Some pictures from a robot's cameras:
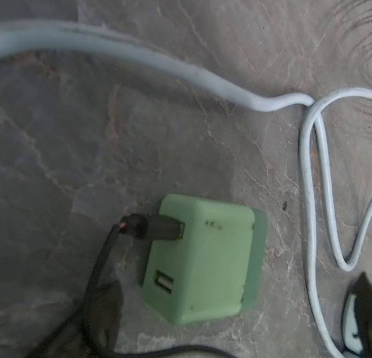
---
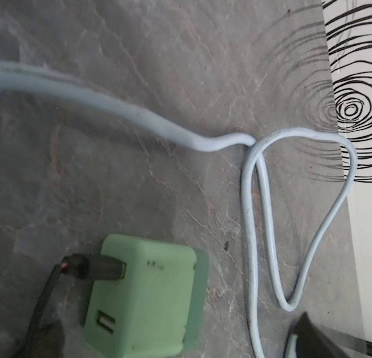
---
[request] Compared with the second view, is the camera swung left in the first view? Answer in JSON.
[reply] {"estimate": "yes"}
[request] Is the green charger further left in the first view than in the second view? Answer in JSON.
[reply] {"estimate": "no"}
